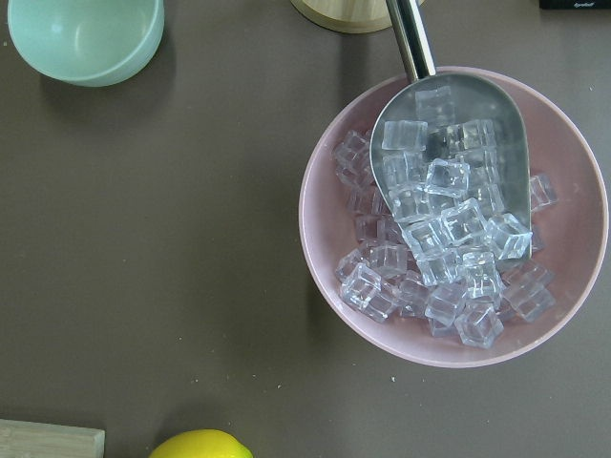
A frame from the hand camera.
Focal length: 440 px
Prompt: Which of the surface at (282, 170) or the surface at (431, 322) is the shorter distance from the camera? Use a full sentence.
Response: In the comparison between the surface at (282, 170) and the surface at (431, 322), the closer to the camera is the surface at (431, 322).

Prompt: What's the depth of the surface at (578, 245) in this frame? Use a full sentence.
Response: Measured from the camera, the surface at (578, 245) is 12.0 in away.

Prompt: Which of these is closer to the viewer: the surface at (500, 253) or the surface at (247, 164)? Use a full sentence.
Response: Between the surface at (500, 253) and the surface at (247, 164), the lens is nearest to the surface at (500, 253).

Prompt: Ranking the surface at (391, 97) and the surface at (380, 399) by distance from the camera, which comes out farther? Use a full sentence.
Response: Of the surface at (391, 97) and the surface at (380, 399), the one farther from the camera is the surface at (380, 399).

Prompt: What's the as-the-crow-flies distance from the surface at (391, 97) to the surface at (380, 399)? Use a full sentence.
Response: The surface at (380, 399) lies at a distance from the surface at (391, 97) of about 9.8 in.

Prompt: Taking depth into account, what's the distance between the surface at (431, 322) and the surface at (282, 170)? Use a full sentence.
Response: Measured in 3D, the distance from the surface at (431, 322) to the surface at (282, 170) is 7.3 in.

